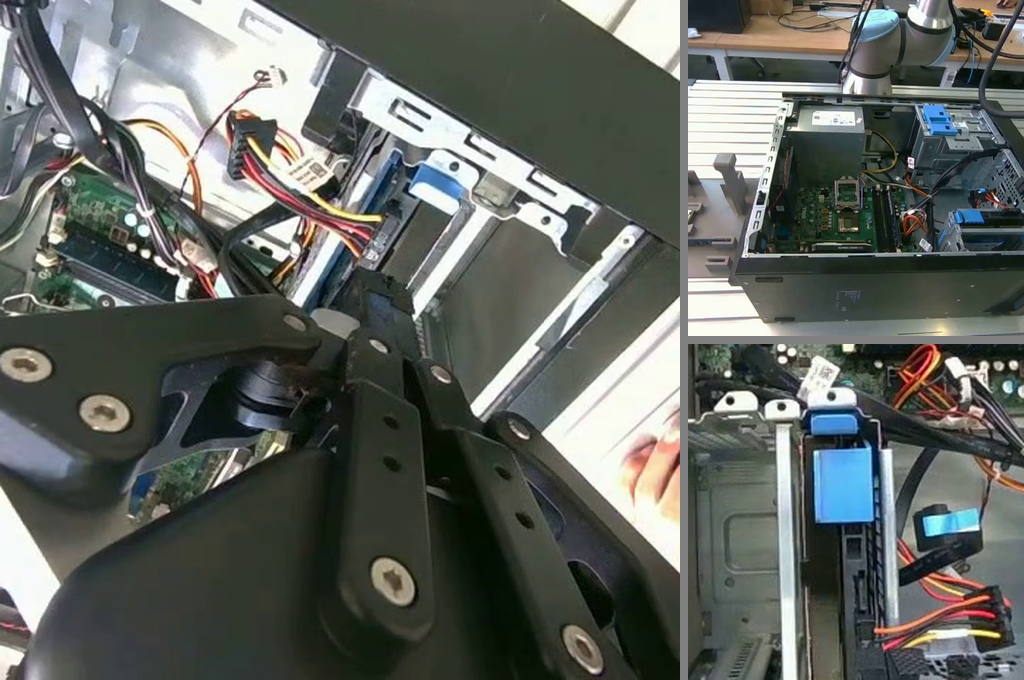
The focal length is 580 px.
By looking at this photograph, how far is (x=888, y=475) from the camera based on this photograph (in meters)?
0.218

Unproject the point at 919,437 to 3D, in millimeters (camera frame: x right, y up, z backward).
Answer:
(32, 38, -290)

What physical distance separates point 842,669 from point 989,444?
0.485 ft

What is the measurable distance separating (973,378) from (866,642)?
0.171m

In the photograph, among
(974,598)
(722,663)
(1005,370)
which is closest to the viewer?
(974,598)

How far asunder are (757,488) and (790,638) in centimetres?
16.3

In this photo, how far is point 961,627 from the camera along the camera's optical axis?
0.750ft

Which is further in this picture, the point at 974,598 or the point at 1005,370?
the point at 1005,370

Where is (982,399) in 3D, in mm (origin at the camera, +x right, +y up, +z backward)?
(67, 60, -305)

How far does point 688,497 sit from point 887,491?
15.8 centimetres

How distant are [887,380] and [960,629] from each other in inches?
6.61

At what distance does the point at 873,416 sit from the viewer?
10.95 inches

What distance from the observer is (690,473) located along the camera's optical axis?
33.7 cm

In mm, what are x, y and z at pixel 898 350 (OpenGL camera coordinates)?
(25, 94, -332)

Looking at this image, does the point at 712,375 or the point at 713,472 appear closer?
the point at 712,375

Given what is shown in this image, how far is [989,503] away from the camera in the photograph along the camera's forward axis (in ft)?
1.219

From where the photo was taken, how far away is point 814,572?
0.214m

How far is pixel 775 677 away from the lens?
0.283 meters

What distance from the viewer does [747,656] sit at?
1.035 ft

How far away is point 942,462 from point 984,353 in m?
0.072

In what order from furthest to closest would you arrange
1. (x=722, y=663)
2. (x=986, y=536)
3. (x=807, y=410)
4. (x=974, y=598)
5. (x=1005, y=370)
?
(x=986, y=536), (x=1005, y=370), (x=722, y=663), (x=974, y=598), (x=807, y=410)

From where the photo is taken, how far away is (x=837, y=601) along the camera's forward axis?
215 millimetres

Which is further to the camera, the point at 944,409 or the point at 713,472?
the point at 713,472
